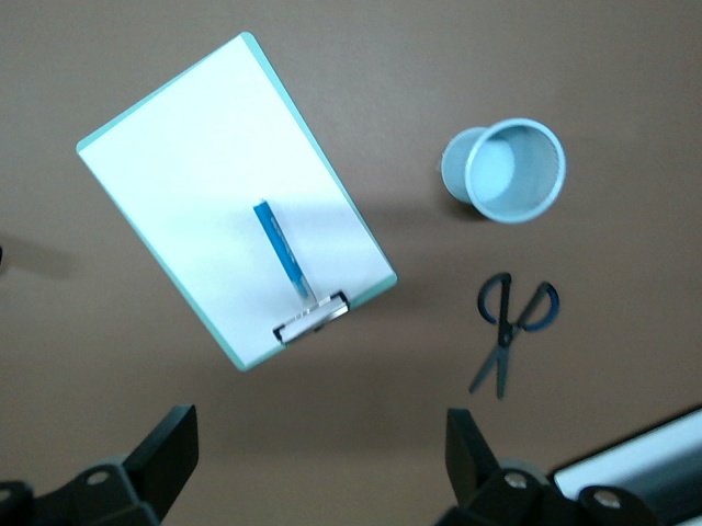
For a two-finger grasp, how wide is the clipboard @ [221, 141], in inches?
8.7
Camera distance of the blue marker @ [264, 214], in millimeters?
456
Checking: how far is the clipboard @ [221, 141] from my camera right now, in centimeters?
44.9
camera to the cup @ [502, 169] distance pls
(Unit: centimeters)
46.2
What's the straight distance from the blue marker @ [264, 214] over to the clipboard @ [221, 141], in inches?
3.5
